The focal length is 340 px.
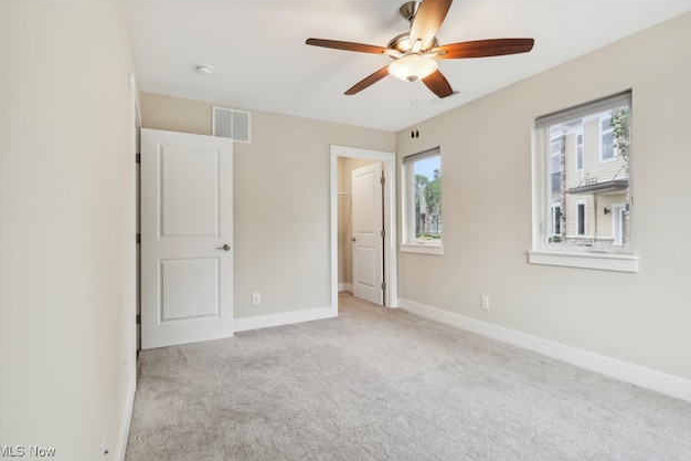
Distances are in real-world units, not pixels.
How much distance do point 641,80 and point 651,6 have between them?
47cm

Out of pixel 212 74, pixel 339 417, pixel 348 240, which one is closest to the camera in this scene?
pixel 339 417

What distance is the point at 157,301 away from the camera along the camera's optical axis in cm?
322

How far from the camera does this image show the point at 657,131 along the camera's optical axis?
2.29m

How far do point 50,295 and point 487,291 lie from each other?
3.48 m

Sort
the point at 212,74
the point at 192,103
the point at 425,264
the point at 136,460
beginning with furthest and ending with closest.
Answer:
the point at 425,264
the point at 192,103
the point at 212,74
the point at 136,460

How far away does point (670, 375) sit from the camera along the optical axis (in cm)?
225

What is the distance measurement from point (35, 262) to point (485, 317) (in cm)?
359

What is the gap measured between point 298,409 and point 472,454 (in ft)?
3.34

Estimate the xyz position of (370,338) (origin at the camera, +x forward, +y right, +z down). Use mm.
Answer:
(3432, 252, 1094)

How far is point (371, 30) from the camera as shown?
2.31 meters

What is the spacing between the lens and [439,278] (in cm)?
405

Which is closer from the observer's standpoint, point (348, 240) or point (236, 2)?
point (236, 2)

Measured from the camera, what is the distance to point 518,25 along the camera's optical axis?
88.9 inches

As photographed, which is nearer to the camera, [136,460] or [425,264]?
[136,460]

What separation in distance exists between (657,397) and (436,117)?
10.6ft

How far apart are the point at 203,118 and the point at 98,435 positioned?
10.3ft

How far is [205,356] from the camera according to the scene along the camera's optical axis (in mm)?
2986

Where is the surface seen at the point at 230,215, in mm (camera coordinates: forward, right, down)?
(3525, -1198, -160)

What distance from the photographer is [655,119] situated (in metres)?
2.30

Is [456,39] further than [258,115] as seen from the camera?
No

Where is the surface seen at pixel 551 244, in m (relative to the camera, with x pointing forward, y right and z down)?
(3.04, 1.85, 0.13)

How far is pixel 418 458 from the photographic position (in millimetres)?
1663
